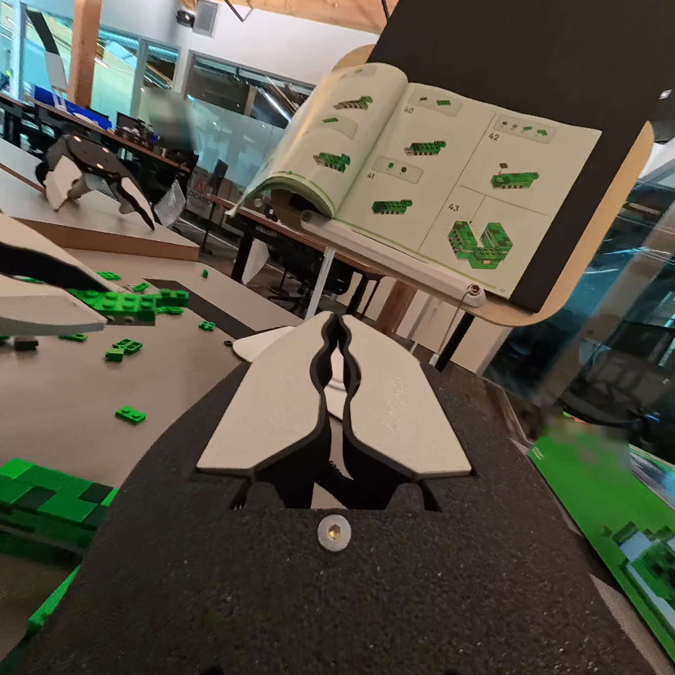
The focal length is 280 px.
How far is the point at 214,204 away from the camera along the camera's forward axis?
3332 mm

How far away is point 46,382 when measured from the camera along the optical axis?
189 millimetres

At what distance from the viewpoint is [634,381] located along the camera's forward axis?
104.06 inches

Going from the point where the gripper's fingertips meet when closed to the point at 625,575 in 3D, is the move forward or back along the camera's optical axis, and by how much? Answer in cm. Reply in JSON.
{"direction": "forward", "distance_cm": 8.4}

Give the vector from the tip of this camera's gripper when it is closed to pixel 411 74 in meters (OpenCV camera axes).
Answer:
(0.082, -0.281, 0.169)

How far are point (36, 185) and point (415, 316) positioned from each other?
3.503 m

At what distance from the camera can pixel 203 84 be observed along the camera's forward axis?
14.696 feet

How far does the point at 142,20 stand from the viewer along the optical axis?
4.562 m

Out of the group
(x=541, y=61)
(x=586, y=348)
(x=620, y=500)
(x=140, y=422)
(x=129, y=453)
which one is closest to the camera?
(x=129, y=453)

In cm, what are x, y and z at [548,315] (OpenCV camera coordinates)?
(19.3, -2.0, 25.9)

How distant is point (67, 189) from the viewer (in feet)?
1.397

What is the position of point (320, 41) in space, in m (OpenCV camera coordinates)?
(-0.221, -3.766, 3.601)

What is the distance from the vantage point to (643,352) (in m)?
2.951

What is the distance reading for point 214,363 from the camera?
0.945 ft

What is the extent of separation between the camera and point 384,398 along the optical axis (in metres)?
0.082

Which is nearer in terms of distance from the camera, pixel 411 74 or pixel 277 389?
pixel 277 389

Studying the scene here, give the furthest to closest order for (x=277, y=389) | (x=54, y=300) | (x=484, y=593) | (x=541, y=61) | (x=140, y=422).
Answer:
(x=541, y=61) → (x=140, y=422) → (x=54, y=300) → (x=277, y=389) → (x=484, y=593)

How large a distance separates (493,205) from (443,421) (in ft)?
0.921

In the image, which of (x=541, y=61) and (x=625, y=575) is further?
(x=541, y=61)

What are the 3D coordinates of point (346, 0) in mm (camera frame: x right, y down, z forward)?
(102, -3976, 3341)

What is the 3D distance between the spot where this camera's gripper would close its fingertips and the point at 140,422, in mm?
156

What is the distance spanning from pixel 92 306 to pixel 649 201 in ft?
14.422

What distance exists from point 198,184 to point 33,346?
5.838 meters

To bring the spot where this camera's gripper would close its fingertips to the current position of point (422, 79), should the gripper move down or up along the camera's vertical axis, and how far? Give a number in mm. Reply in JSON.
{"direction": "up", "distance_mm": 271}

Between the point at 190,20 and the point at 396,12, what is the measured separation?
619.9 cm

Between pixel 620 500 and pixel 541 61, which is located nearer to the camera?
pixel 620 500

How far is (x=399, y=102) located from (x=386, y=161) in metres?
0.072
